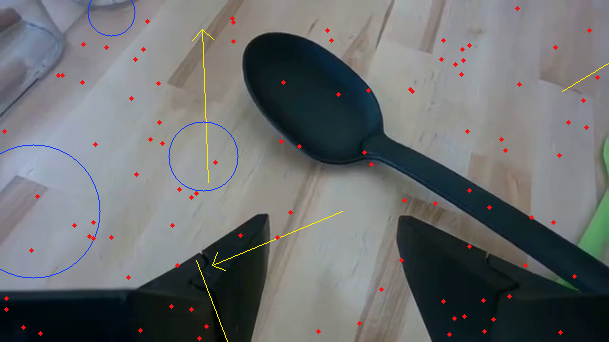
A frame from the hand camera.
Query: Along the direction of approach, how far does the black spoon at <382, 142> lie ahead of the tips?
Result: The approach depth from the fingertips to the black spoon at <382, 142> is about 3.7 in.
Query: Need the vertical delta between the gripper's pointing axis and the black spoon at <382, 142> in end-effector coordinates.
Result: In the gripper's frame, the black spoon at <382, 142> sits relative to its pointing line, up or down, at 0.3 in up.
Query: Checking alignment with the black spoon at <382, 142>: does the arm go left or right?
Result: The lateral correction needed for the black spoon at <382, 142> is to the right.
